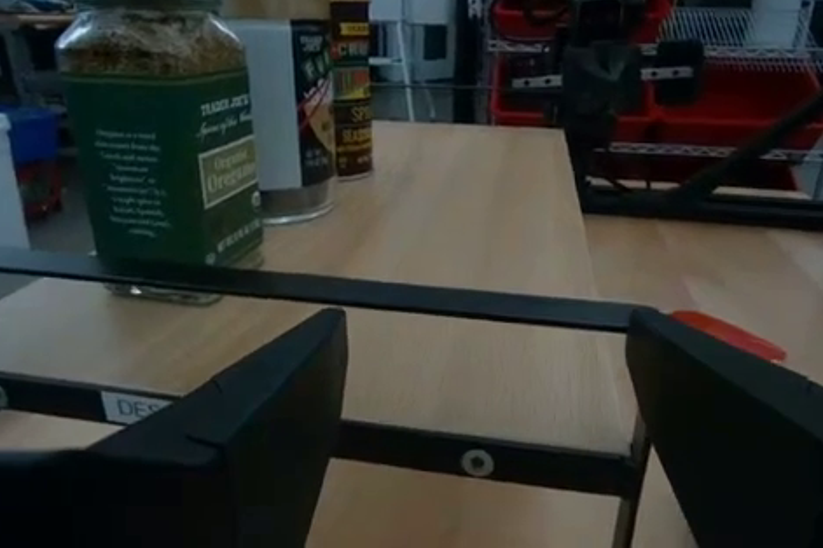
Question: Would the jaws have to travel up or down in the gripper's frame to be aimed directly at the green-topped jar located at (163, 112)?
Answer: up

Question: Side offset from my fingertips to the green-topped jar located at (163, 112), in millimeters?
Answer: left by 90

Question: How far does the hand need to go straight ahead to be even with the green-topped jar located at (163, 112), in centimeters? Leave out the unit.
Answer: 6.7

